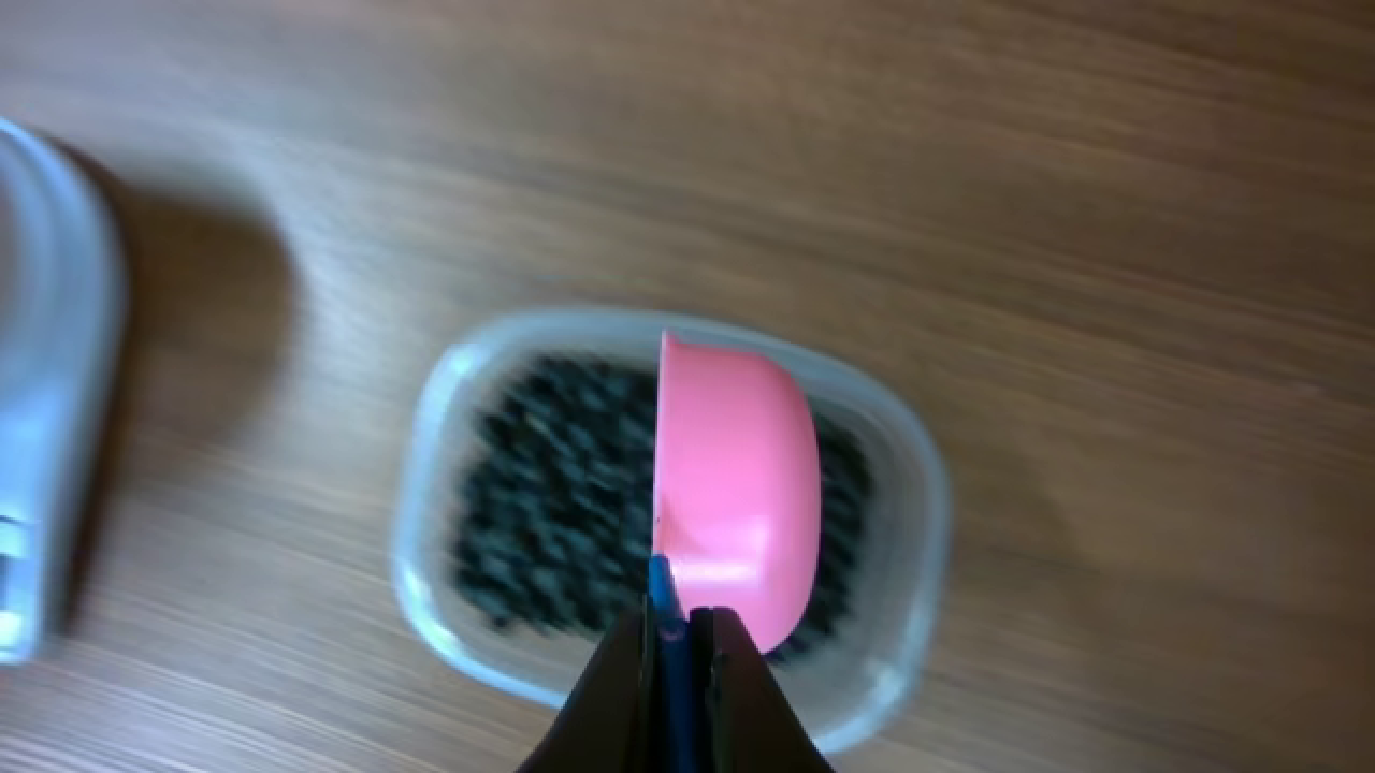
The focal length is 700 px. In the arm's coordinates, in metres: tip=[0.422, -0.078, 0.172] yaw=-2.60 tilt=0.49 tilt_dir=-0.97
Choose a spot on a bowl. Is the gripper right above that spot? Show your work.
Bowl: pixel (847, 686)
Spot straight below the gripper: (698, 502)
Error right in the picture ≈ 0.046 m
Error up in the picture ≈ -0.048 m
Picture right, in the arm's axes = (cos(yaw), sin(yaw)) = (cos(-2.60), sin(-2.60)) = (-0.857, -0.516)
Picture up, in the arm's axes = (-sin(yaw), cos(yaw)) = (0.516, -0.857)
Move = error right × picture right + error up × picture up = 0.046 × (-0.857, -0.516) + (-0.048) × (0.516, -0.857) = (-0.064, 0.017) m
New position = tip + move = (0.422, -0.078) + (-0.064, 0.017) = (0.358, -0.061) m
Length of the move = √((-0.064)² + 0.017²) = 0.066 m
Lined up (within 0.02 m)? 0.066 ≥ 0.02, so no
